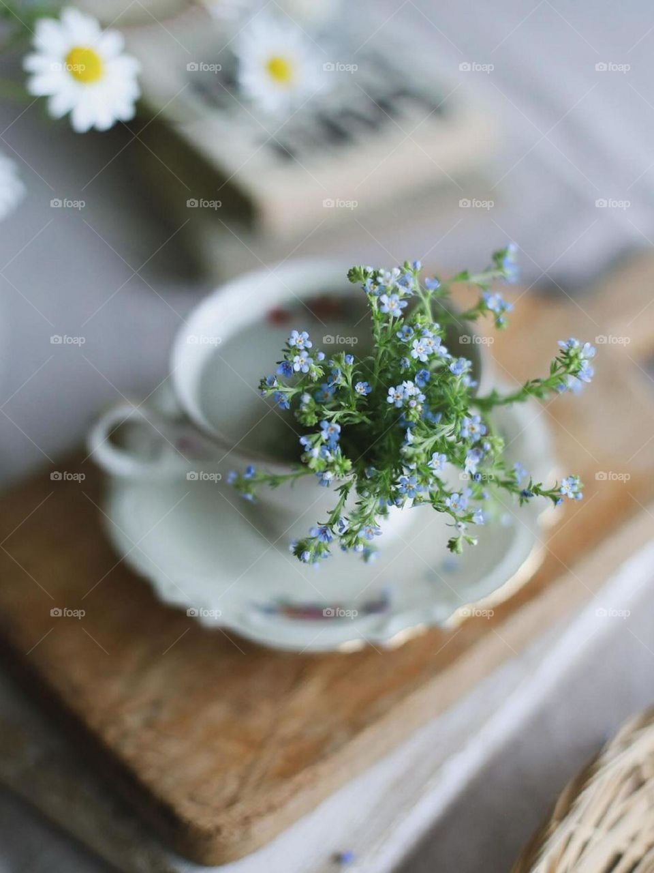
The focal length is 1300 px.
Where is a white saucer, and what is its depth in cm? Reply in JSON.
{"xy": [328, 595], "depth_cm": 41.5}
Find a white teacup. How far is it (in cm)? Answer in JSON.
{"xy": [230, 396], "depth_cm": 40.6}
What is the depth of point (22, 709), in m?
0.436
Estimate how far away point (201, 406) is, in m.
0.401
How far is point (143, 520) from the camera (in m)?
0.427
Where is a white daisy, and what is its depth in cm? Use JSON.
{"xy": [82, 71], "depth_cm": 43.2}
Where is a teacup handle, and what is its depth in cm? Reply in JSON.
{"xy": [167, 441], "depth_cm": 43.7}
